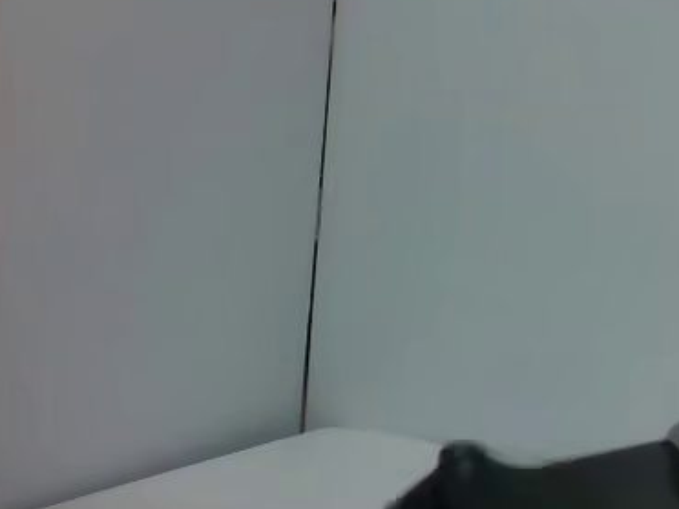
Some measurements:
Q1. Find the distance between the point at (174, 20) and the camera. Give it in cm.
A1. 70 centimetres

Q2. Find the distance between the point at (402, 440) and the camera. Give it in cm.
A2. 85 centimetres

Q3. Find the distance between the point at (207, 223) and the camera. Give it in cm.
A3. 75 centimetres

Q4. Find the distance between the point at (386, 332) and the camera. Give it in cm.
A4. 87 centimetres

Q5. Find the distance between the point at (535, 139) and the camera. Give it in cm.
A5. 81 centimetres

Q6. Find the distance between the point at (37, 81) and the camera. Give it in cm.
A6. 60 centimetres

